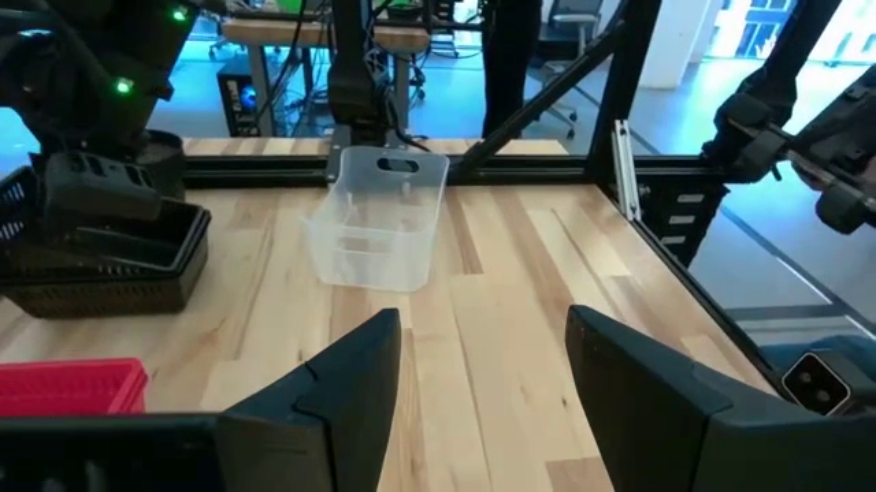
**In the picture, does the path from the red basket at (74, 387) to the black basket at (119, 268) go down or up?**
Up

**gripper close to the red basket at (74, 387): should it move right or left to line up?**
Left

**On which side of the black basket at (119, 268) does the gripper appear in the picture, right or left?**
Right

